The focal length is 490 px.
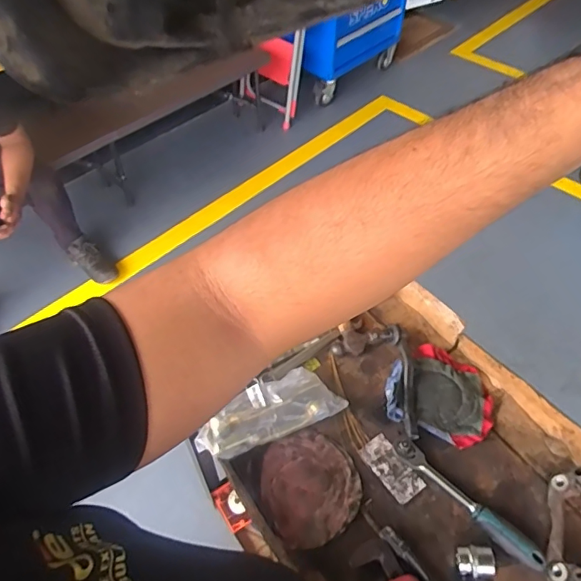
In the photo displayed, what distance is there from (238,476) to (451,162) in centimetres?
61.0

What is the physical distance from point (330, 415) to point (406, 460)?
13.3cm

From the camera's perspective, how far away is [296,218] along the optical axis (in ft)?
0.895

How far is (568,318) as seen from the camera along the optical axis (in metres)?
1.896

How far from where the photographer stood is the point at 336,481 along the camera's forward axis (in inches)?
28.92

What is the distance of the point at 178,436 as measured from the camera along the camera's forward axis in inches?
11.49

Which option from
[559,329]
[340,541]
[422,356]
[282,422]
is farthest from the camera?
[559,329]

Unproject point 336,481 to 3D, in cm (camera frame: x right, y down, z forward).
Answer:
(6.9, 28.7, 73.5)

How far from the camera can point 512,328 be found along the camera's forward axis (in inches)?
76.24

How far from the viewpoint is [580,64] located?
23.2 centimetres

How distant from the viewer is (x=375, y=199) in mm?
260

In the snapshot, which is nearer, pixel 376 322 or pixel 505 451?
pixel 505 451

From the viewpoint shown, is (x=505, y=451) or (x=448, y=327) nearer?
(x=505, y=451)

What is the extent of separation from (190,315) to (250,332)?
3.8 centimetres

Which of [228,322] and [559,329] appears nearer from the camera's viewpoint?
[228,322]

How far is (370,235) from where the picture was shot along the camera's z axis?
26.3 centimetres

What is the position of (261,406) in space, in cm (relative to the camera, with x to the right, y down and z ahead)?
(-4.5, 18.1, 76.4)

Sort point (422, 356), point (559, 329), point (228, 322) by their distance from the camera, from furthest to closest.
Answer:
point (559, 329) > point (422, 356) > point (228, 322)

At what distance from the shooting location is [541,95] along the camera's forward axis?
0.770 ft

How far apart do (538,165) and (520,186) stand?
13 mm

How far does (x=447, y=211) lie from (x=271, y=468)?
1.922 feet

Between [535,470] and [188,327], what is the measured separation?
2.262 ft

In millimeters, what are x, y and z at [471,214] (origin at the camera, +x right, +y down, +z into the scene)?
(95, -40, 258)
